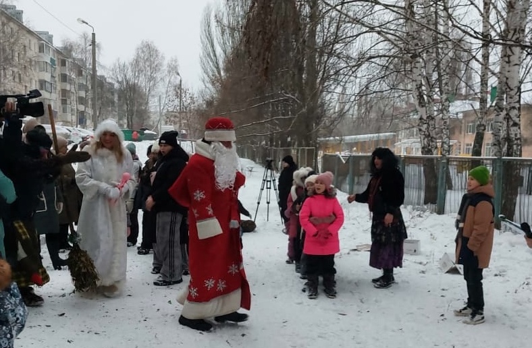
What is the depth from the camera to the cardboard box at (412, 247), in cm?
743.4
